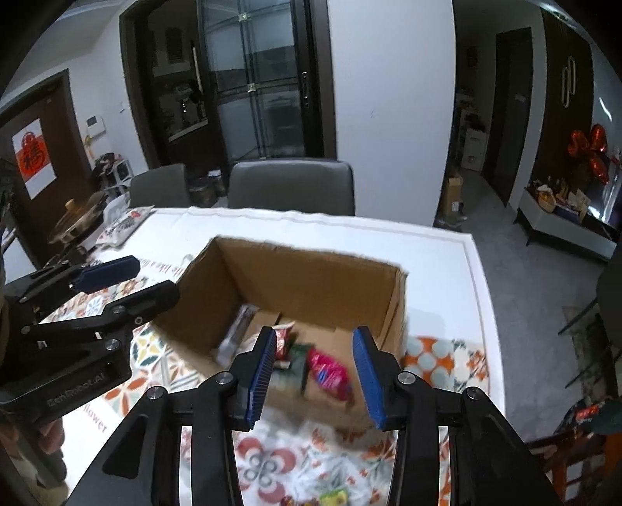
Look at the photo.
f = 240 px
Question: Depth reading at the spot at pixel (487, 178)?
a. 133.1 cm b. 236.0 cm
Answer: b

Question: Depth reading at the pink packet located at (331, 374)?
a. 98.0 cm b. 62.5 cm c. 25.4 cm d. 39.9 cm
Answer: c

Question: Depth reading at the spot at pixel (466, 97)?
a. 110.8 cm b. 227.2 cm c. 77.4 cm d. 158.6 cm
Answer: b

